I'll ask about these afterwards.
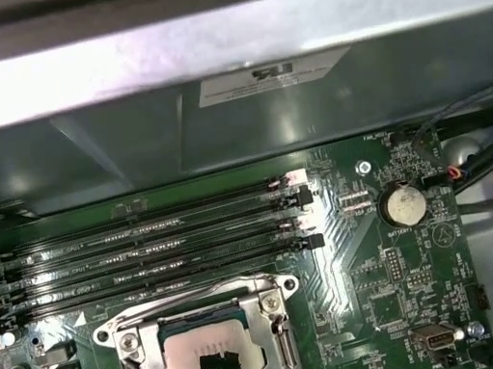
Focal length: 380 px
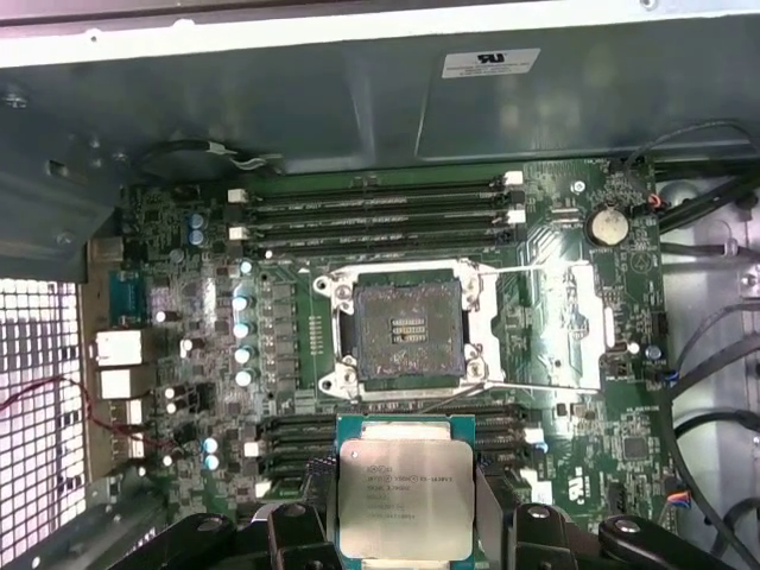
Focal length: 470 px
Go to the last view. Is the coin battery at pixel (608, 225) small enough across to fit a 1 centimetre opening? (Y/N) N
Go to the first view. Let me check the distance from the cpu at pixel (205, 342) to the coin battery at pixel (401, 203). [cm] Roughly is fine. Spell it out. Twelve centimetres
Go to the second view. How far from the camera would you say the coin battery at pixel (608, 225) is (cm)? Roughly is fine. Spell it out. Twenty-six centimetres
